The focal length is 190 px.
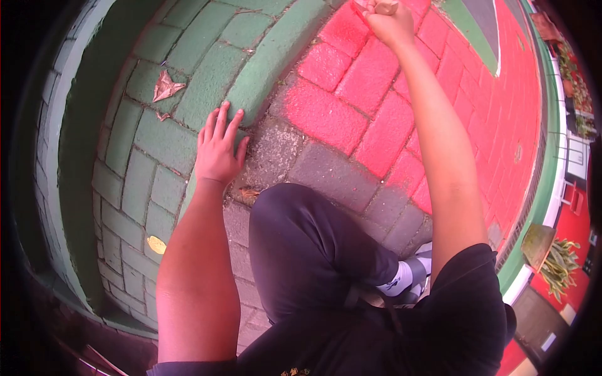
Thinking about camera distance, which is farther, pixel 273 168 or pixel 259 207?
pixel 273 168

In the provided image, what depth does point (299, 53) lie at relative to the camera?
0.35 meters

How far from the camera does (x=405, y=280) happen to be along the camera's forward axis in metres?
0.45

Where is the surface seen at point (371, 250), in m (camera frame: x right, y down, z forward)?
(0.144, 0.145, 0.403)

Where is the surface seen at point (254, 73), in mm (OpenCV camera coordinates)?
(-110, -232, 338)

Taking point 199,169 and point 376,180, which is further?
point 376,180

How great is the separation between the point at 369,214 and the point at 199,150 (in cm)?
42.6

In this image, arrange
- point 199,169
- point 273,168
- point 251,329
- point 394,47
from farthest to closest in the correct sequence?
1. point 251,329
2. point 273,168
3. point 199,169
4. point 394,47

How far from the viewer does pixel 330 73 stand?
372 mm

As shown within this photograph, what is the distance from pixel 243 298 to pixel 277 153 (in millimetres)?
456

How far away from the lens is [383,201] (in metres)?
0.47

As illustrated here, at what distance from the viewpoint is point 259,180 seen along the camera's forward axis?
0.43 metres

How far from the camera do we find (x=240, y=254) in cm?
46.6

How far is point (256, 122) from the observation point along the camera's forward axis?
1.252ft

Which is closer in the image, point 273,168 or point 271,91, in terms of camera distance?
point 271,91

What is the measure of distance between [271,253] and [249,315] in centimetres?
42.6

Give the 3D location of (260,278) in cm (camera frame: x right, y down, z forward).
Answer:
(-9.4, 18.2, 34.5)

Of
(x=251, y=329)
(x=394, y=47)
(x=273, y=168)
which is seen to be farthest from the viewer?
(x=251, y=329)

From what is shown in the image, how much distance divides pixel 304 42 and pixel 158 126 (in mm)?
388

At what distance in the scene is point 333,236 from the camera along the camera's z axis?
1.095 feet

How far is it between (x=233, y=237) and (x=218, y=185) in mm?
180

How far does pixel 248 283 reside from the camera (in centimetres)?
49.3

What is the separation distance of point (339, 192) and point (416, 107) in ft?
0.86
